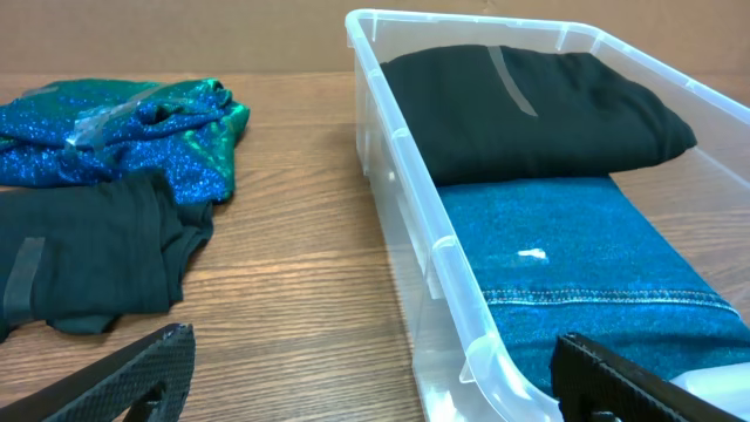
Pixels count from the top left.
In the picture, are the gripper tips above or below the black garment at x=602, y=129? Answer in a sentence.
The gripper tips appear below the black garment at x=602, y=129 in the picture.

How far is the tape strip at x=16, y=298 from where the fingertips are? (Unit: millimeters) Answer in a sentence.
The distance separating the tape strip at x=16, y=298 from the fingertips is 252 millimeters.

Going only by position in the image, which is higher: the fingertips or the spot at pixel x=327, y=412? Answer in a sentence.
The fingertips are higher in the image.

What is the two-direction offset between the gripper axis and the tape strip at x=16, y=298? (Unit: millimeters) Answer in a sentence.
It's 215 millimeters to the left and 73 millimeters down in the gripper's frame.

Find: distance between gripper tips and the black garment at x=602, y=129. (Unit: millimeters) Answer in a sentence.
The gap from the gripper tips to the black garment at x=602, y=129 is around 288 millimeters.

